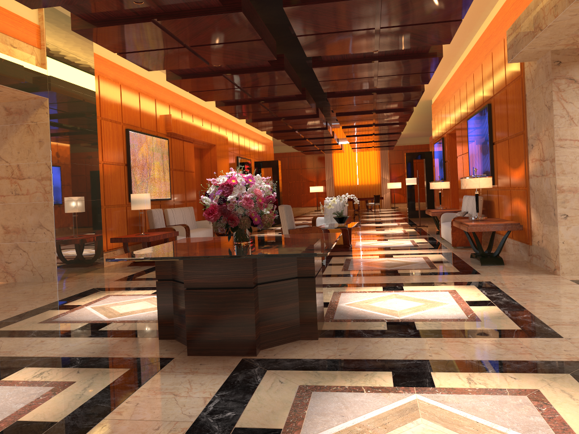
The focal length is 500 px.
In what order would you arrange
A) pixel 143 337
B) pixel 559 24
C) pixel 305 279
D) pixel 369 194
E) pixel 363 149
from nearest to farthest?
1. pixel 305 279
2. pixel 143 337
3. pixel 559 24
4. pixel 363 149
5. pixel 369 194

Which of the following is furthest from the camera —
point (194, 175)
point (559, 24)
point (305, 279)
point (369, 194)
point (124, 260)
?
point (369, 194)

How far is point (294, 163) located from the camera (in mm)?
31476

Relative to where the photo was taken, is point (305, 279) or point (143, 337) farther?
point (143, 337)

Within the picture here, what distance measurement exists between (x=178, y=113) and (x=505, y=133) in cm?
792

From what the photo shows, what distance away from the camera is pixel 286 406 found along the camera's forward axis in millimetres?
2716

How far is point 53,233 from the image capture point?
7.49 m

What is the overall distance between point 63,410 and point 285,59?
279 inches

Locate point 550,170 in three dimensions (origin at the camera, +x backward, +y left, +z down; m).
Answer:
(-6.24, -3.25, -0.33)

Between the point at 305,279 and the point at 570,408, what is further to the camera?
the point at 305,279

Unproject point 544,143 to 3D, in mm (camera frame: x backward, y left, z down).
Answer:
(-6396, -3259, -686)

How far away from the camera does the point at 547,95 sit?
6.24m

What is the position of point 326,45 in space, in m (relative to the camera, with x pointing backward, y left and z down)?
(-7.30, -0.54, -2.21)

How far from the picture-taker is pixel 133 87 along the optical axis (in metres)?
10.4

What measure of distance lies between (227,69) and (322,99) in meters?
7.81

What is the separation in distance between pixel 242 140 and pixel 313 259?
15.4m

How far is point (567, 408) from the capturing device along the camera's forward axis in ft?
8.31

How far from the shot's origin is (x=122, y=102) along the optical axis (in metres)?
9.83

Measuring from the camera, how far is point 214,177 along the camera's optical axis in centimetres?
1526

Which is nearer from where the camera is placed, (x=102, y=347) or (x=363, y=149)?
(x=102, y=347)

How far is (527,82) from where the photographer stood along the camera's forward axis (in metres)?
6.98

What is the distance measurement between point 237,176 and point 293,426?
7.14ft

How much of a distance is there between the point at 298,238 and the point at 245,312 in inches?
41.9
